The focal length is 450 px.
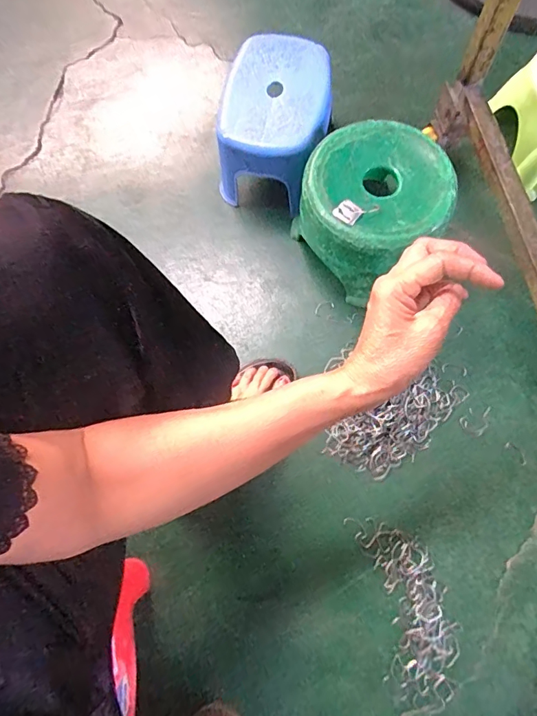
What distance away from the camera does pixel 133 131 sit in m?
0.847

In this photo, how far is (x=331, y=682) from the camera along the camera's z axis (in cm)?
58.2

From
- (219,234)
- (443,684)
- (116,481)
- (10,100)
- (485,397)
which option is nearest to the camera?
(116,481)

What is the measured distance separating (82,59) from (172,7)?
0.835 ft

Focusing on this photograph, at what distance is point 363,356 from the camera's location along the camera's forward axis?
0.308m

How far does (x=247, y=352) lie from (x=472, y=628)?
1.573ft

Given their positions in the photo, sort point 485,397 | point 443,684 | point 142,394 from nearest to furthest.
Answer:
point 142,394
point 443,684
point 485,397

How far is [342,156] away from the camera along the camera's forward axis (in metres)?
0.608

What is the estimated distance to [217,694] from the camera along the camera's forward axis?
57.4 cm

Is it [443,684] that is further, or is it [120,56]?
[120,56]

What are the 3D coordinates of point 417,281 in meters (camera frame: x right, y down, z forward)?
(0.102, -0.053, 0.294)

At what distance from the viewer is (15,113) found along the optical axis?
93.0 cm

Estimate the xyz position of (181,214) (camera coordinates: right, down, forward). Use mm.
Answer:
(-149, -253, 779)

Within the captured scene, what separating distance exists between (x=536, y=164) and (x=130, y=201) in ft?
2.278

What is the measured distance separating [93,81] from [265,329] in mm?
653

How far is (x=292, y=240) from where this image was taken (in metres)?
0.756

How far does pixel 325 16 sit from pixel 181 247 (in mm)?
693

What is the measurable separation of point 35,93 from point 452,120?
797mm

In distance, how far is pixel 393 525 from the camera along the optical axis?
0.620 meters

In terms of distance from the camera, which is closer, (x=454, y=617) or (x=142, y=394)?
(x=142, y=394)

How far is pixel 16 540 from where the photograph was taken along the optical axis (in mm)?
266

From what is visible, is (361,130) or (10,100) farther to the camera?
(10,100)

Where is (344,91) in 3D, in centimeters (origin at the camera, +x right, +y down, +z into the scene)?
(16.2, -56.0, 88.3)
